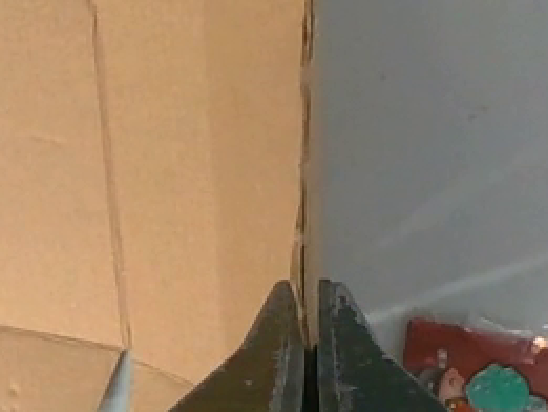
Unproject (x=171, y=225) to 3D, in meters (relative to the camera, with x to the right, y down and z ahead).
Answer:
(-0.033, 0.006, 0.269)

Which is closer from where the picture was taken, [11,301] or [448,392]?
[448,392]

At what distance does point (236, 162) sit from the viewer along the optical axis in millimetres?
252

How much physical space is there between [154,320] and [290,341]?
0.581 feet

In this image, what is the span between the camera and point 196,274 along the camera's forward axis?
0.886ft

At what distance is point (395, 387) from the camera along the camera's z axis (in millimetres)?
95

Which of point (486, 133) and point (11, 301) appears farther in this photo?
point (11, 301)

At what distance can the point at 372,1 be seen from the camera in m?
0.232

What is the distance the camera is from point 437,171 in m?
0.239

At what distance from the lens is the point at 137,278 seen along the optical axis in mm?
279

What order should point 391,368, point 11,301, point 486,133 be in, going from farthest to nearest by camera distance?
point 11,301 > point 486,133 > point 391,368

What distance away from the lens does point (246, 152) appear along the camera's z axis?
249 millimetres

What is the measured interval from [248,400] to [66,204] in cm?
20.2

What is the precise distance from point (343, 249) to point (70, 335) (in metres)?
0.106

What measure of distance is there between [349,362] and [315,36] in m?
0.154

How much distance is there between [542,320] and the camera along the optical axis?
9.41 inches

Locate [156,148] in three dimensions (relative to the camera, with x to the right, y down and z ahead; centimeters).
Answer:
(-3.7, -1.9, 26.3)
